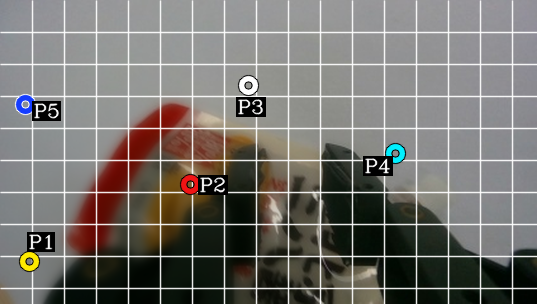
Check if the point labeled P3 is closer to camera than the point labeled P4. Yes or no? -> no
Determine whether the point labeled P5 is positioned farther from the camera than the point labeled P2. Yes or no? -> yes
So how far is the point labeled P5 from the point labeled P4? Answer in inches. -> 9.3
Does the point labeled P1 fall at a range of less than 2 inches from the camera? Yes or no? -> no
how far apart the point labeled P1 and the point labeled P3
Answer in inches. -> 6.1
